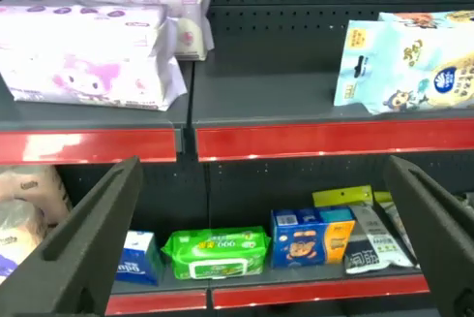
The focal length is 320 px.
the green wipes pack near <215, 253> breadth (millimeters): 94
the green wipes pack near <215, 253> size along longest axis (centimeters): 18
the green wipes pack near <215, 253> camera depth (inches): 23
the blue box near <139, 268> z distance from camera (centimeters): 57
